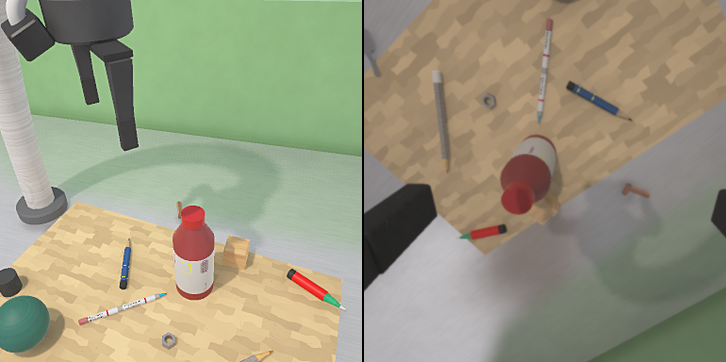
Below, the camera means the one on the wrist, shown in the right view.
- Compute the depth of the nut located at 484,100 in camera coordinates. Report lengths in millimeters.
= 338
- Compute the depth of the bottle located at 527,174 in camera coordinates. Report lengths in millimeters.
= 255
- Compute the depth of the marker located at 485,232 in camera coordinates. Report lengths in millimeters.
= 421
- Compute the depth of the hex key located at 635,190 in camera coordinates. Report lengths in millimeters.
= 366
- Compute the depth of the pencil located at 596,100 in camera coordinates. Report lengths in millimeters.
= 316
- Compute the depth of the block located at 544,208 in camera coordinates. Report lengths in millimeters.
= 366
